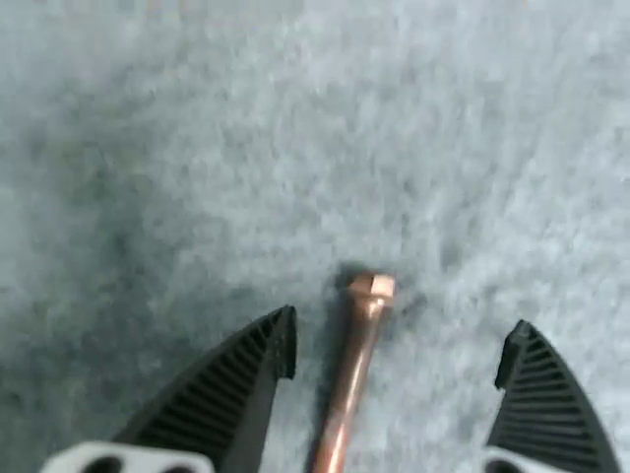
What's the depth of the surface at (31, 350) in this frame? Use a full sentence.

From the lens, the surface at (31, 350) is about 15.2 cm away.

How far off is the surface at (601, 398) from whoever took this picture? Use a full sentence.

From the lens, the surface at (601, 398) is about 14.2 cm away.

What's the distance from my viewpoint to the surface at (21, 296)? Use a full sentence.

Looking through the camera, the surface at (21, 296) is about 15.5 cm away.

